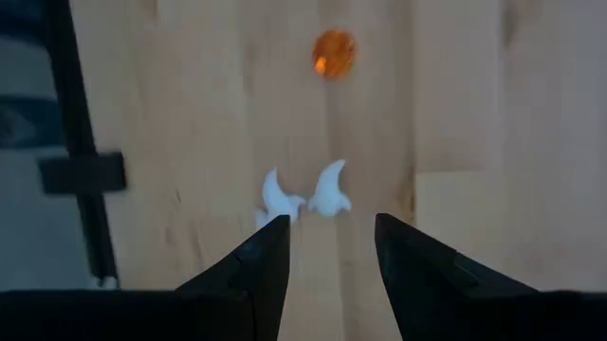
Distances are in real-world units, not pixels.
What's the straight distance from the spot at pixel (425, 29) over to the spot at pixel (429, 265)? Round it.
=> about 13 cm
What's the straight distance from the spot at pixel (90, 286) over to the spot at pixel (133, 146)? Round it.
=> about 10 cm
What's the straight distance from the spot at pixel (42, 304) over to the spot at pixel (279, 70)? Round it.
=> about 15 cm
